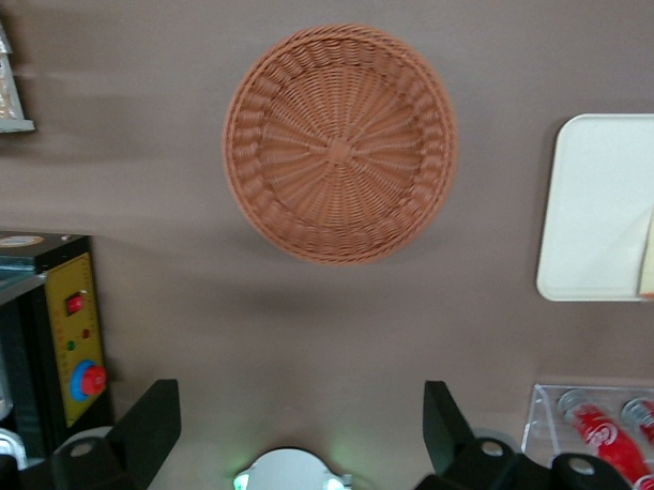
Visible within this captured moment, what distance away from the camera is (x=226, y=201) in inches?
23.65

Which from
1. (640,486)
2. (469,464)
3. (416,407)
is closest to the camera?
(469,464)

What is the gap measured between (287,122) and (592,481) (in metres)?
0.527

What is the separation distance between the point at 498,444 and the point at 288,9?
56.3cm

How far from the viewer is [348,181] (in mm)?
571

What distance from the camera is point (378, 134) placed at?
1.815ft

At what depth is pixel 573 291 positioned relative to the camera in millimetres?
612

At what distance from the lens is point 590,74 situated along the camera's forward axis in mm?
537

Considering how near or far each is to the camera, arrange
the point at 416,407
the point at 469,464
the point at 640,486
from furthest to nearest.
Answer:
1. the point at 416,407
2. the point at 640,486
3. the point at 469,464

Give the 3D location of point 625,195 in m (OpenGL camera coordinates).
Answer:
(0.421, 0.070, -0.573)

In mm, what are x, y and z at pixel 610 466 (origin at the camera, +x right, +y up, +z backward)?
(66, -52, -94)

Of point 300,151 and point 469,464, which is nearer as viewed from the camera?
point 469,464

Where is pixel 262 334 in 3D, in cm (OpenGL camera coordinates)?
(-10.1, -14.1, -65.4)

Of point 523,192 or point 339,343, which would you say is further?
point 339,343

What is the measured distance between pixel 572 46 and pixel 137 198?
2.046 ft

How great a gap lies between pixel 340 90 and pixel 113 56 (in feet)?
0.998

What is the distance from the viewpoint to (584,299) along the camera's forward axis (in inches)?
24.13

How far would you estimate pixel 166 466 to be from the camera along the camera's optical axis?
2.392 ft

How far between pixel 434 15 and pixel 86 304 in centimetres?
63.0

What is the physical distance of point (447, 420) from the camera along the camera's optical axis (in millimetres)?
116

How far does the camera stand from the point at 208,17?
0.540 m

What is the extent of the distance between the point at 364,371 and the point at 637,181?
19.04 inches
